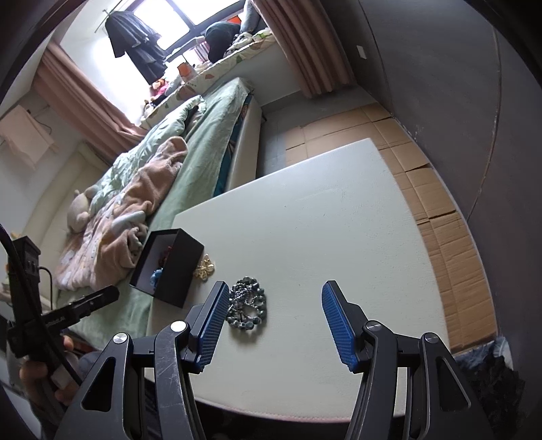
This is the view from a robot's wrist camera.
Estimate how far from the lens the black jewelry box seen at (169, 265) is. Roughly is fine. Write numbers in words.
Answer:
twenty-eight centimetres
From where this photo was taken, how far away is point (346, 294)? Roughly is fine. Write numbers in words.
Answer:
nineteen centimetres
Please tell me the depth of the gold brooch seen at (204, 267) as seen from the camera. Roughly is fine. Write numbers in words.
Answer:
thirty-one centimetres
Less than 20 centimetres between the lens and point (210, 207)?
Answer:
no
